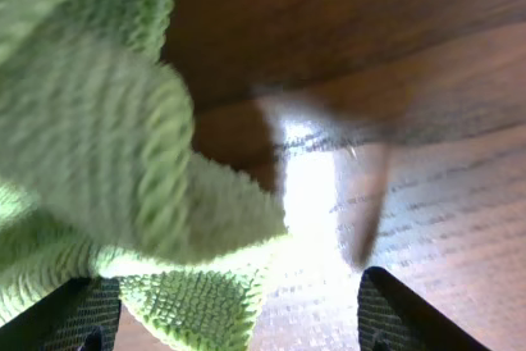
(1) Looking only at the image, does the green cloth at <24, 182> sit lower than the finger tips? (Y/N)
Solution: N
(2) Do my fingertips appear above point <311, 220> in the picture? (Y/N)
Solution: N
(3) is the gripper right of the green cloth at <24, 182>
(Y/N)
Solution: Y
